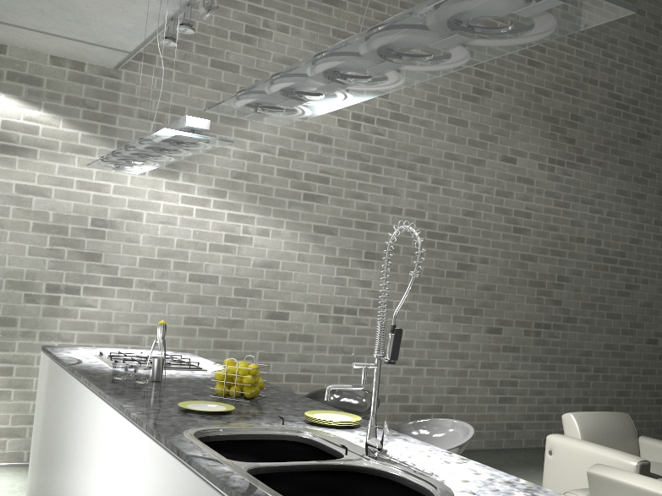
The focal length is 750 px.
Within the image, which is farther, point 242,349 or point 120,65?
point 242,349

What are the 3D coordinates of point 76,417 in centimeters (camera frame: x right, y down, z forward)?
(-118, 79, 347)

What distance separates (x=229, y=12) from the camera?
20.3 feet

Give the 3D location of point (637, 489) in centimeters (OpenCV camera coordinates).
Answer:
(148, 117, 360)

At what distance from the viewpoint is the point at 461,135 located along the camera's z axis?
7.37 metres

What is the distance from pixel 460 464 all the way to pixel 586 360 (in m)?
6.39

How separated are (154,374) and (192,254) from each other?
262 cm

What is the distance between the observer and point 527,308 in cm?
780

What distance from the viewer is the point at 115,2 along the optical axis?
4311 mm

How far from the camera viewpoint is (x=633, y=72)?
28.2 feet

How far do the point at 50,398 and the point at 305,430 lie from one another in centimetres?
207

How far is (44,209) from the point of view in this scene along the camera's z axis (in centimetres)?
549

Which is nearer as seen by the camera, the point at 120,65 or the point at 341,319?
the point at 120,65

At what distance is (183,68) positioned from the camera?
600cm

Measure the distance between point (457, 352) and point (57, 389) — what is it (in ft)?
14.2

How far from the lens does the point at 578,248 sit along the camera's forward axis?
26.8 ft

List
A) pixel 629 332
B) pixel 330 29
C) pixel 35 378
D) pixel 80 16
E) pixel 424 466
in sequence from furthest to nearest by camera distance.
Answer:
pixel 629 332
pixel 330 29
pixel 35 378
pixel 80 16
pixel 424 466

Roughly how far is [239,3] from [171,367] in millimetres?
3500

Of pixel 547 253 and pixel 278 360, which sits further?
pixel 547 253

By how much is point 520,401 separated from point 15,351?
4.92 m

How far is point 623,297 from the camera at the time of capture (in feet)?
27.9

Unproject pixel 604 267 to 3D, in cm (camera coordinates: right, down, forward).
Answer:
(306, 22, 836)

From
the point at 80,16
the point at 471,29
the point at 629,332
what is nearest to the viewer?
the point at 471,29
